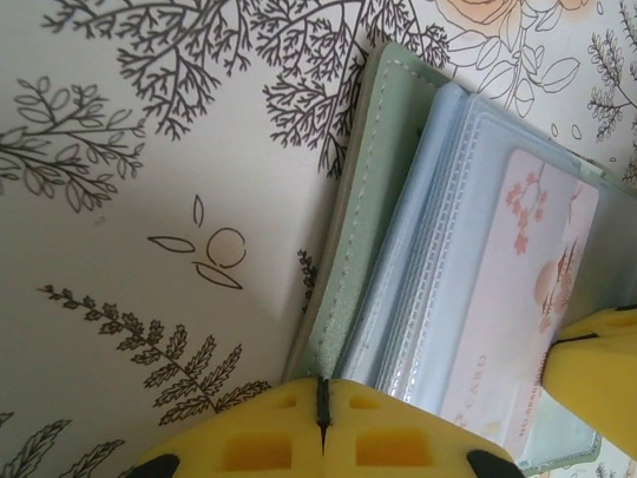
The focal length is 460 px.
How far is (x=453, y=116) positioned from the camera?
3.51 inches

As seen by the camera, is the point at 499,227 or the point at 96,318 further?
the point at 499,227

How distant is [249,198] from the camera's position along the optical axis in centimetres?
8.1

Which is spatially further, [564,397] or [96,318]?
[564,397]

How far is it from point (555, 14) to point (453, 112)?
0.064 metres

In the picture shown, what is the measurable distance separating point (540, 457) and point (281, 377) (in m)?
0.118

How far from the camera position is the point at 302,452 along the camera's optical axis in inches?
2.54

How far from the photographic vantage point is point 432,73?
0.316ft

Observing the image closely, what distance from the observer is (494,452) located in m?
0.064

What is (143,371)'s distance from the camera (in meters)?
0.076

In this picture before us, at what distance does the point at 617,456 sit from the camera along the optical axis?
0.218m

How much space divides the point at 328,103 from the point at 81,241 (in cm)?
4.9

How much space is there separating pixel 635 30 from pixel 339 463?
169 mm

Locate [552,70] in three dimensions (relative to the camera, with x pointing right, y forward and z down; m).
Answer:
(0.066, 0.128, -0.048)

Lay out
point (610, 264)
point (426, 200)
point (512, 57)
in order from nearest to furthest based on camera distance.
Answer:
point (426, 200)
point (512, 57)
point (610, 264)

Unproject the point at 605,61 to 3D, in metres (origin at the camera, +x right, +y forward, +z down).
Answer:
(0.091, 0.145, -0.056)

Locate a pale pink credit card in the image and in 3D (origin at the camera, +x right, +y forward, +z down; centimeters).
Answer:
(533,292), at (5.8, 12.5, 1.4)

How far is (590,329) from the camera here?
0.145 metres
